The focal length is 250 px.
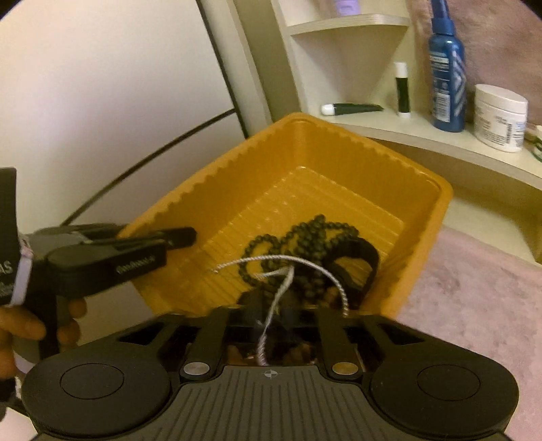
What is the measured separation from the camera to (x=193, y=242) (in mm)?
244

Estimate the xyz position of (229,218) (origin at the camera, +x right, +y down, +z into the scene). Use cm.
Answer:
(-4.3, -1.6, 28.8)

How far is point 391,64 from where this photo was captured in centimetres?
25.5

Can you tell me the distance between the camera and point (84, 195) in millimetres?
342

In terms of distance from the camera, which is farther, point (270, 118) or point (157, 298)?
point (270, 118)

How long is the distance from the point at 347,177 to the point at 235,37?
1.054 feet

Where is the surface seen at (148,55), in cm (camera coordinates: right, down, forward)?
(-20.0, -29.7, 31.6)

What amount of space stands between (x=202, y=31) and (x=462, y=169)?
19.43 inches

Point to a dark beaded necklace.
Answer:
[305,237]

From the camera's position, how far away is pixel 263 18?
0.322 m

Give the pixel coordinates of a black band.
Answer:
(358, 251)

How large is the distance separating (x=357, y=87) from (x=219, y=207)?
0.881 ft

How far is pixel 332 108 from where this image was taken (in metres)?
0.298

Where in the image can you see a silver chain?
[289,257]

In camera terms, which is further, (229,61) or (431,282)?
(229,61)

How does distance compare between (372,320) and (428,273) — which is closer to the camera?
(372,320)

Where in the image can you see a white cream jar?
[498, 115]

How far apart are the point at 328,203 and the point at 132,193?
12.82 inches

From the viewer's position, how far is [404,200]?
25.5 cm

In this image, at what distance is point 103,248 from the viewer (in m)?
0.139

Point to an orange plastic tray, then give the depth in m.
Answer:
[305,149], 0.319 m

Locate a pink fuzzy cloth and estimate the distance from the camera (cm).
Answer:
[474,305], 16.9 cm

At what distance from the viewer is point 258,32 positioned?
348 millimetres
